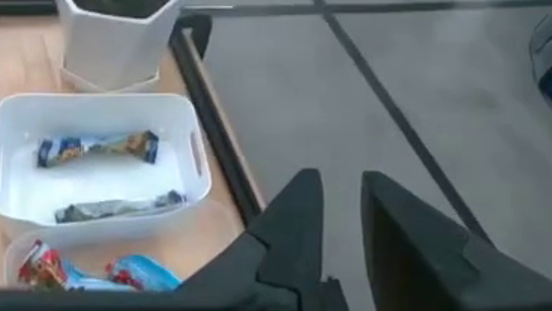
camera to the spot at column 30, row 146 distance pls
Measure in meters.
0.536 meters, roughly.
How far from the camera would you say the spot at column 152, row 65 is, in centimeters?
It's 61.2 centimeters away.
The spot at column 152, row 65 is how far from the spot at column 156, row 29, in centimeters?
Straight line: 7.1 centimeters.
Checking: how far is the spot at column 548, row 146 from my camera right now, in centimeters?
Its depth is about 239.3 centimeters.
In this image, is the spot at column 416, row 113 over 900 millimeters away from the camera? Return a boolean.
True
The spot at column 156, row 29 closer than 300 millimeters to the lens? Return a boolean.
False
